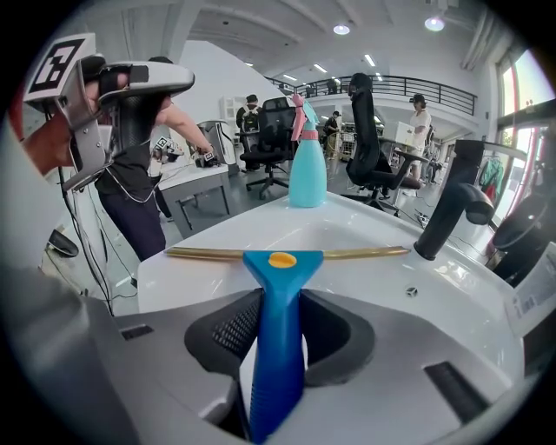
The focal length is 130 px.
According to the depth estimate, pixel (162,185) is 0.54 m from the camera.
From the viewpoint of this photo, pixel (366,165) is 0.81 m away.
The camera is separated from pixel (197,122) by 2.39 m.
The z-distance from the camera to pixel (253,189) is 1.82 m.
